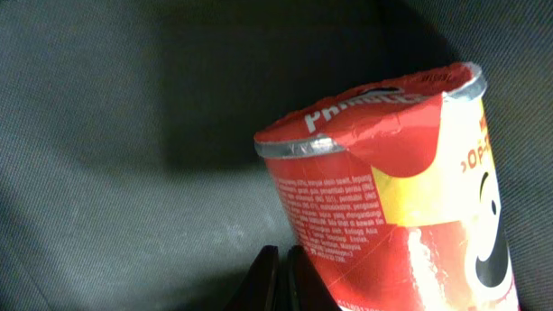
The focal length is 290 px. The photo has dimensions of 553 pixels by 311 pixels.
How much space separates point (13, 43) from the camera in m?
0.106

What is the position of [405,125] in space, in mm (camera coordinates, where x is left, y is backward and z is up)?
(-32, -72, 7)

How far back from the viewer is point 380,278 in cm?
8.1

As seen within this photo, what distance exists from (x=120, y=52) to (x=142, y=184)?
0.173 feet

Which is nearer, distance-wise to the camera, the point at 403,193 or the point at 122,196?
the point at 403,193

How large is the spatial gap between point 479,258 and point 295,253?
0.052m

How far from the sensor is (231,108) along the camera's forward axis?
12.3 centimetres

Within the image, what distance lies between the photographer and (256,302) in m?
0.060

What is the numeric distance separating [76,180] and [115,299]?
0.056 meters

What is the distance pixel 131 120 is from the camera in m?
0.118

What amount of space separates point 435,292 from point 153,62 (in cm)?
12.4

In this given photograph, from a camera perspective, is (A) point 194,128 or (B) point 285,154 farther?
(A) point 194,128

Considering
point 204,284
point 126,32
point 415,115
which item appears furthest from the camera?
point 204,284

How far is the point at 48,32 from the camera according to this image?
0.107 metres

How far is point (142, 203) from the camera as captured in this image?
12.4 cm

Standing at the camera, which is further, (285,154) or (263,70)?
(263,70)

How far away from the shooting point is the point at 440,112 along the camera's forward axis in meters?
0.072

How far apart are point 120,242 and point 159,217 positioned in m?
0.020

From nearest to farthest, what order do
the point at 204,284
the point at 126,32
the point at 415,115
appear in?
1. the point at 415,115
2. the point at 126,32
3. the point at 204,284

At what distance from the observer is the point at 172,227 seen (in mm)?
128

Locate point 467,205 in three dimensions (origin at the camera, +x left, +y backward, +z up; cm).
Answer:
(-5.2, -7.8, -1.3)

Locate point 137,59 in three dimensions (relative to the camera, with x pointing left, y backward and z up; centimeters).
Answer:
(5.4, -11.4, 3.7)

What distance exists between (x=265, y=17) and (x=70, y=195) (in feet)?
0.351
